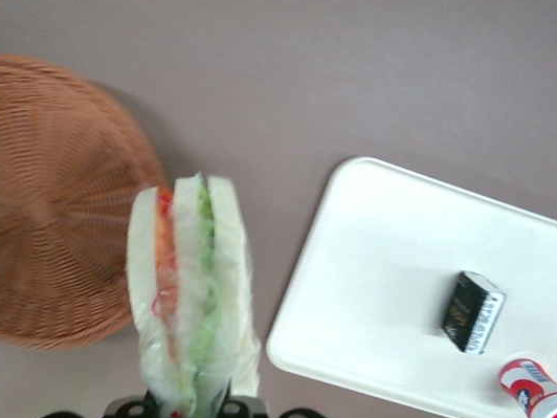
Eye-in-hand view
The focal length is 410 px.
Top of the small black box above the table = 5.3 cm
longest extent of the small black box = 7.7 cm
